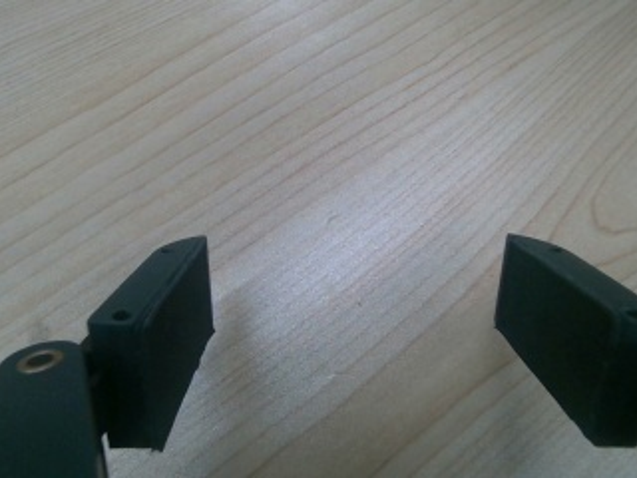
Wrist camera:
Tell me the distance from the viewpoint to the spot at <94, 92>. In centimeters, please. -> About 15 cm.
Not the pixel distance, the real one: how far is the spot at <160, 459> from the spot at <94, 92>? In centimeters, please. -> ~12 cm
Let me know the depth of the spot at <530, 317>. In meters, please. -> 0.09 m, roughly.
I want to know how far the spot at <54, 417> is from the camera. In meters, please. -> It's 0.05 m away.
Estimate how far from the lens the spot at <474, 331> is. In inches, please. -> Approximately 5 in.
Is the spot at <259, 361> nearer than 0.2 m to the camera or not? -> yes
